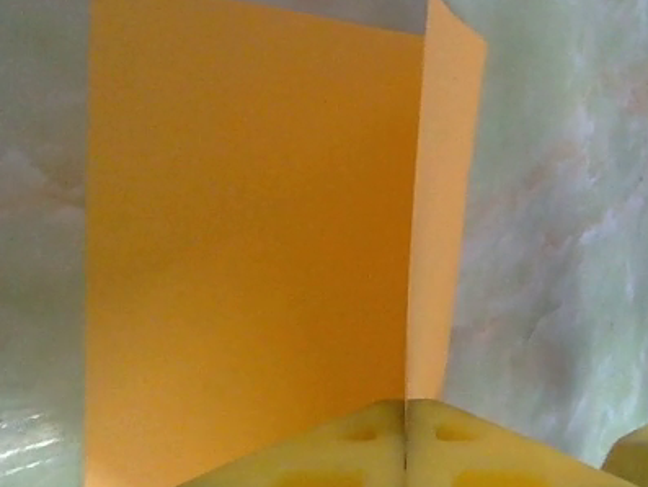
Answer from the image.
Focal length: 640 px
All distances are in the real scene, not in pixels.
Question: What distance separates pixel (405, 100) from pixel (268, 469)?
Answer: 9.9 cm

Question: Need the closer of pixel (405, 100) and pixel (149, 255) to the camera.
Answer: pixel (149, 255)

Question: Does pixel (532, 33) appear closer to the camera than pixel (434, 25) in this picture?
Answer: no

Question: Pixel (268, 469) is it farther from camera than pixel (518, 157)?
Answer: no

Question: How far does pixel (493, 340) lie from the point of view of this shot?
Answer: 21.6 cm

